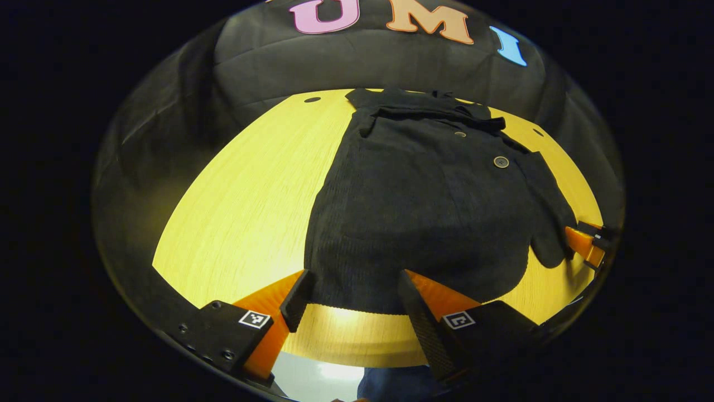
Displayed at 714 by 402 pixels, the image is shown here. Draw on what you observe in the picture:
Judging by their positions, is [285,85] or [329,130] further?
[285,85]

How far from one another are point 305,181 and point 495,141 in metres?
0.313

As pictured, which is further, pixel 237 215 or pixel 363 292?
pixel 237 215

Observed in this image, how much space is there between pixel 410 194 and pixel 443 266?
0.285ft

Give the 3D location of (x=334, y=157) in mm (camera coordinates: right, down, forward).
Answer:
(-29, -68, 223)

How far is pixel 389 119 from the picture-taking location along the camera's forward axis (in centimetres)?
27.1

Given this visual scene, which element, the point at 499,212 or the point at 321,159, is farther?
the point at 321,159

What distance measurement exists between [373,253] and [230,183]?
0.239m

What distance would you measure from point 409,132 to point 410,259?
8.16 inches

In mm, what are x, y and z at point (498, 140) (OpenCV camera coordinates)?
(247, -124, 217)

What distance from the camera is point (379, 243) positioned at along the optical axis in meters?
0.142

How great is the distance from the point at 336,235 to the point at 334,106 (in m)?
0.374

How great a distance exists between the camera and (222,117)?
529 millimetres

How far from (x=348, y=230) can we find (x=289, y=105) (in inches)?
19.97

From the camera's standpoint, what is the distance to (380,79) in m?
0.491

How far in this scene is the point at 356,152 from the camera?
22.1 cm

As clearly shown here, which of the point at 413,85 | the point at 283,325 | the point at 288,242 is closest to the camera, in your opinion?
the point at 283,325

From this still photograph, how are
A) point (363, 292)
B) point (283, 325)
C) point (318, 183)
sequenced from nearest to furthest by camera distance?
point (283, 325)
point (363, 292)
point (318, 183)

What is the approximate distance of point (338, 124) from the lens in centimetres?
29.7

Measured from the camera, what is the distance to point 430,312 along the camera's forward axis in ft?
0.244

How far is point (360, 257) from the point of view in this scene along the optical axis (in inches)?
5.41

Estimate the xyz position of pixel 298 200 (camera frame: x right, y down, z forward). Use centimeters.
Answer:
(-6.5, -0.4, 18.9)

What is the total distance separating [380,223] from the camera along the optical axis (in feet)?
0.505
